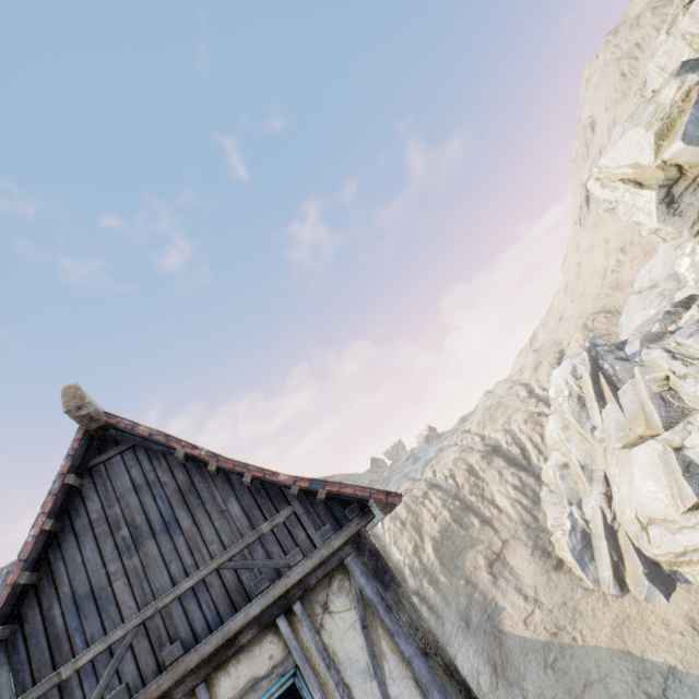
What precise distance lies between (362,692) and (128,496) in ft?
10.6

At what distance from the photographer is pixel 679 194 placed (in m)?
21.8

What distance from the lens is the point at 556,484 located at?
2831cm

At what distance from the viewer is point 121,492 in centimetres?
407

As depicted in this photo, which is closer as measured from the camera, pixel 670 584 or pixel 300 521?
pixel 300 521

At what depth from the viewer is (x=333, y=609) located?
12.6 ft

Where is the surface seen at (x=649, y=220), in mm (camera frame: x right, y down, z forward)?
(20051, -8656, 23375)

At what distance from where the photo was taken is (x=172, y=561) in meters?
3.75

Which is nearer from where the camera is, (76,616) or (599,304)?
(76,616)

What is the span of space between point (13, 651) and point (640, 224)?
112 ft

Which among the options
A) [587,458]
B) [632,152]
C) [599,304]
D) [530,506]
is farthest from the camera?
[599,304]

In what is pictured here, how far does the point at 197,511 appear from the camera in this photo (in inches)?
160

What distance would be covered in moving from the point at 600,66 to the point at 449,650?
322 feet

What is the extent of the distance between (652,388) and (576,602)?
535 inches

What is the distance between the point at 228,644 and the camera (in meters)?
3.52

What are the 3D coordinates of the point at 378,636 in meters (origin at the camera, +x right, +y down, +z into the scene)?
(0.31, 3.08, 3.75)

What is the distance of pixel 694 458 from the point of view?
1838 centimetres

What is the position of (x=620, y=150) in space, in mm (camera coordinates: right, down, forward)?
(18431, -13536, 23734)

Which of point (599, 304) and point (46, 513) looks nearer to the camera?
point (46, 513)

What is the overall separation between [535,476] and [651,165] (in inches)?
978

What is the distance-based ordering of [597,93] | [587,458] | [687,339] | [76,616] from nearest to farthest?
[76,616], [687,339], [587,458], [597,93]

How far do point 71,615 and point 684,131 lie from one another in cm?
3032

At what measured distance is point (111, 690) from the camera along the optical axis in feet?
10.3
